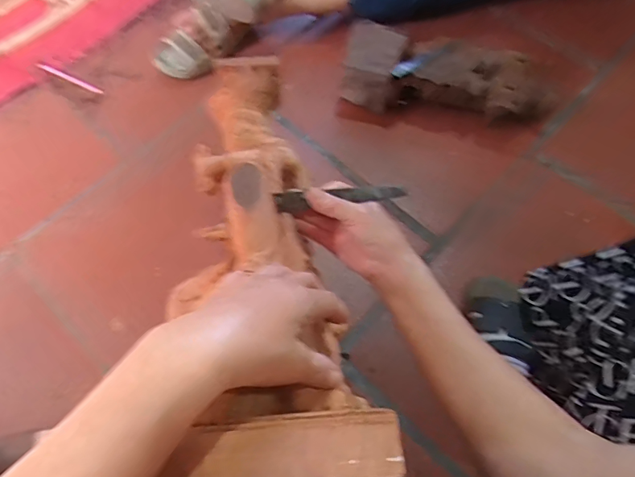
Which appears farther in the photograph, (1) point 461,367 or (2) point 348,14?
(2) point 348,14

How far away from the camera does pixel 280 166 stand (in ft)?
1.56

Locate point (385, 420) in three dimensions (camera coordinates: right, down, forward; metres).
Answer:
(0.039, 0.105, 0.263)

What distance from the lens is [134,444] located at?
20.5cm

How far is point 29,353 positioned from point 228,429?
601 millimetres

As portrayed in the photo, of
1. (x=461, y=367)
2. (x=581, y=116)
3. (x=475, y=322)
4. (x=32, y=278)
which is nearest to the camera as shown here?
(x=461, y=367)

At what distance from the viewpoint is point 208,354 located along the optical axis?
0.747 feet

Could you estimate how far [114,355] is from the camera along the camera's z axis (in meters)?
0.70

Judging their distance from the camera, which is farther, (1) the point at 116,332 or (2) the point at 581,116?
(2) the point at 581,116

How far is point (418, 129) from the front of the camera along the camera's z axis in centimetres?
86.2

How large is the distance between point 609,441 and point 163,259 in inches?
24.80

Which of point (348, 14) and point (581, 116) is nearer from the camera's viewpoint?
point (348, 14)

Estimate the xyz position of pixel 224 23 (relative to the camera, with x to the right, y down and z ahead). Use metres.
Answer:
(-0.179, -0.411, 0.868)

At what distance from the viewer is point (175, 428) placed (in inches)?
8.46

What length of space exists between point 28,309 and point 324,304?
0.63m

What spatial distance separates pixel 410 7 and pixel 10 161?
0.84m

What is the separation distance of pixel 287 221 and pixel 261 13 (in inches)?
22.15

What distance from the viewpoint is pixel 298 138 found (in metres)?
0.87

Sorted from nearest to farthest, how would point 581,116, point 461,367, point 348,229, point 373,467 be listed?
point 373,467 < point 461,367 < point 348,229 < point 581,116

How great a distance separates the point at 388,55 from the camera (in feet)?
2.67

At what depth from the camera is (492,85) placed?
807 millimetres

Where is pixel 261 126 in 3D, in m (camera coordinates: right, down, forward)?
(-0.077, -0.152, 0.618)

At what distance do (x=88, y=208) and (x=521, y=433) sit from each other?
0.72m
